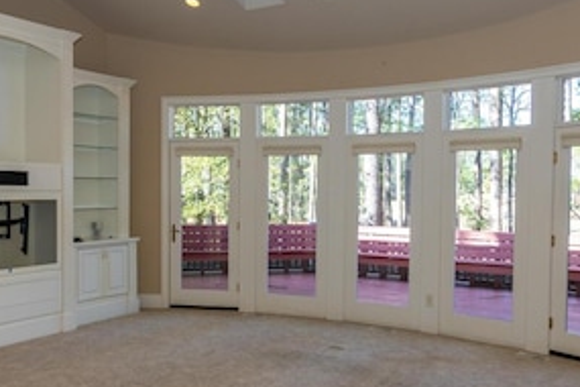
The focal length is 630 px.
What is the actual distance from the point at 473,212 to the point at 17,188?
13.5 ft

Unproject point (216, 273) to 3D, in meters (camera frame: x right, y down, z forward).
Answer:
(-0.85, 0.94, 7.23)

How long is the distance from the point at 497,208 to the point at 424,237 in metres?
0.76

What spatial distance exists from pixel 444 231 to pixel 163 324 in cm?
294

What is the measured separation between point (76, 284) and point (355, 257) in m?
2.85

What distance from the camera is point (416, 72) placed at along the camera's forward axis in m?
6.21

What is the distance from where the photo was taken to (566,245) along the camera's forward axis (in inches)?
208

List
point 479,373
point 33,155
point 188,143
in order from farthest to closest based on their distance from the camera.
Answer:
point 188,143, point 33,155, point 479,373

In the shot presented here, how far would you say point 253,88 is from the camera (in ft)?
23.1

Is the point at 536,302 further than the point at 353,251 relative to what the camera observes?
No

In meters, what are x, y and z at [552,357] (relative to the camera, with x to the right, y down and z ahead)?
(2.19, 1.38, 5.29)

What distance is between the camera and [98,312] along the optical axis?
21.3ft

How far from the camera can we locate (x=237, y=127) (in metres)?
7.15

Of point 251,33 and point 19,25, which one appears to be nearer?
point 19,25

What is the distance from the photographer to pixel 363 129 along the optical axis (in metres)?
6.54

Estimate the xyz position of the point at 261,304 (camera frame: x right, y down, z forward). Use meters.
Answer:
(-0.32, 1.25, 7.03)

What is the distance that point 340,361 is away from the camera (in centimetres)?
510

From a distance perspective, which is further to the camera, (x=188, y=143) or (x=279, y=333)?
(x=188, y=143)

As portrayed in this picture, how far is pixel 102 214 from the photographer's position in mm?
6915

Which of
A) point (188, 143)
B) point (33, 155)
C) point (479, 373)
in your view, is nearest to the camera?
point (479, 373)

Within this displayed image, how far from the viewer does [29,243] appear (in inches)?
227

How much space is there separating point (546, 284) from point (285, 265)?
2726mm

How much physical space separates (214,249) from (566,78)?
13.2 ft
